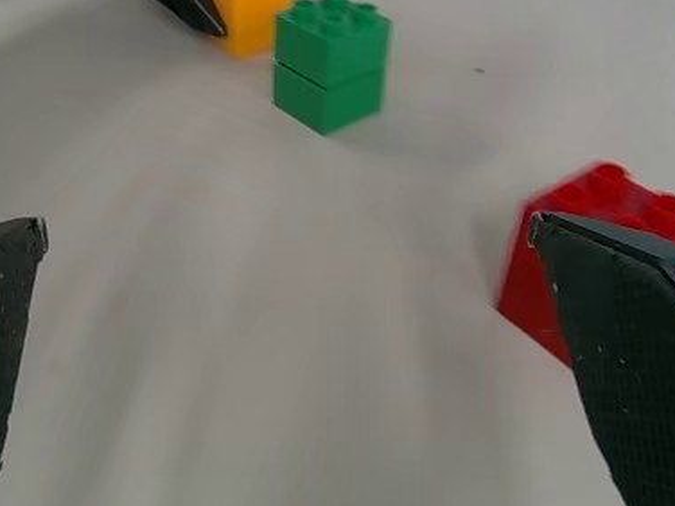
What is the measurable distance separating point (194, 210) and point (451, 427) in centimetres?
10.7

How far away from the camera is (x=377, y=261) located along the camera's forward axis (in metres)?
0.218

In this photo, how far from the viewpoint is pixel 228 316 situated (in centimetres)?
19.7

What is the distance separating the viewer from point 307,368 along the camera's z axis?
0.610 ft

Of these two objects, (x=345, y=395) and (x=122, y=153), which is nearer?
(x=345, y=395)

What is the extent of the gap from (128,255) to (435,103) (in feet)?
0.475

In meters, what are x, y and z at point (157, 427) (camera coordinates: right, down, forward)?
(-0.043, 0.042, 0.170)

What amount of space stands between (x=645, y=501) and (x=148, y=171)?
0.200 meters

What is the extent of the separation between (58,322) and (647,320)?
0.514 feet

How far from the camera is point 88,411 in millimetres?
172

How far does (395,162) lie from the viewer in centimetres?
25.8

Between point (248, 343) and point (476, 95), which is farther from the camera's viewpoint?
point (476, 95)

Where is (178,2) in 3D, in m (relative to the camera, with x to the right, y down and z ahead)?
(-0.074, -0.116, 0.314)

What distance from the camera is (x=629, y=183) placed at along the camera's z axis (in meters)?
0.187

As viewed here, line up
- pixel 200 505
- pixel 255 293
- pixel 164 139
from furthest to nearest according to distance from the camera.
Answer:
1. pixel 164 139
2. pixel 255 293
3. pixel 200 505

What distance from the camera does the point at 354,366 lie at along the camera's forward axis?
187 mm

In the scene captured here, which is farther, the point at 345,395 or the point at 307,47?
the point at 307,47

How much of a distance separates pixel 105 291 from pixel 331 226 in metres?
0.073

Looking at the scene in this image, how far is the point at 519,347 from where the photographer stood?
0.196m

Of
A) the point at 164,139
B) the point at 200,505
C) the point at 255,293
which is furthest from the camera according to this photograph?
the point at 164,139

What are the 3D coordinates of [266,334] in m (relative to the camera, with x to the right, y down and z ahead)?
(-0.020, 0.022, 0.193)

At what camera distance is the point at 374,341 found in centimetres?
19.4

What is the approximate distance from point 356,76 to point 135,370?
140 millimetres
